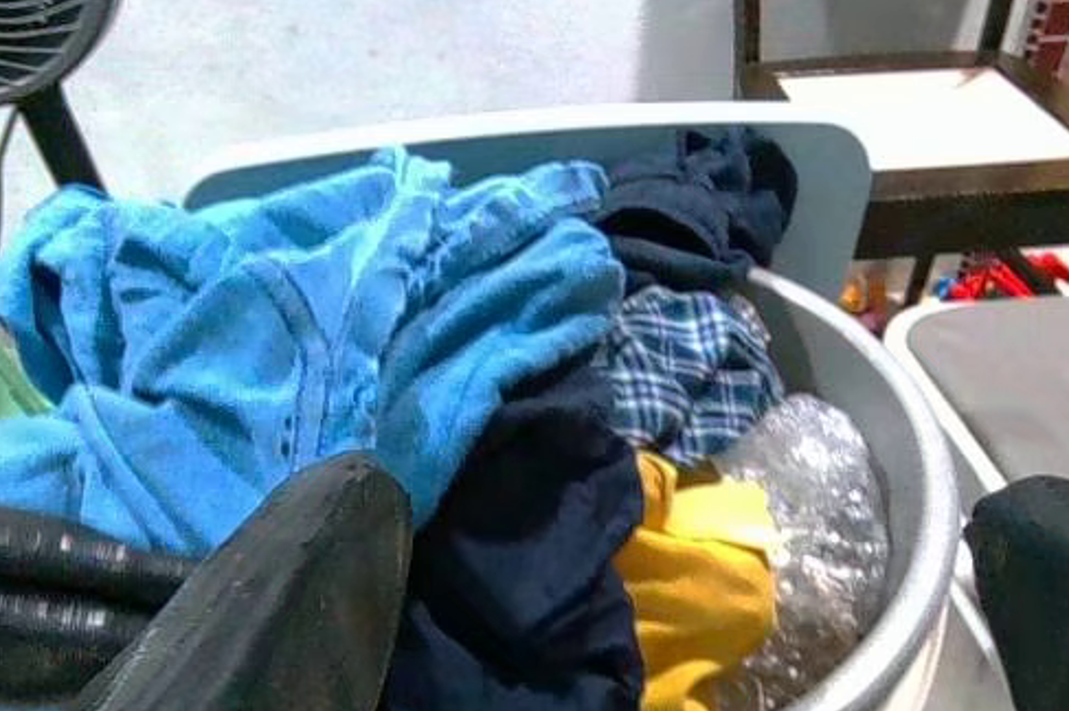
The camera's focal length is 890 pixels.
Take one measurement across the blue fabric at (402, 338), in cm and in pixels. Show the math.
Real size ≈ 18.7 cm
Endpoints: (37, 383), (606, 313)
Apparent size = sqrt((606 - 37)^2 + (383 - 313)^2) = 573 px
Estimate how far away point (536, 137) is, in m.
0.480
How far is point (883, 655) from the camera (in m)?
0.305
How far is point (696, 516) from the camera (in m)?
0.320
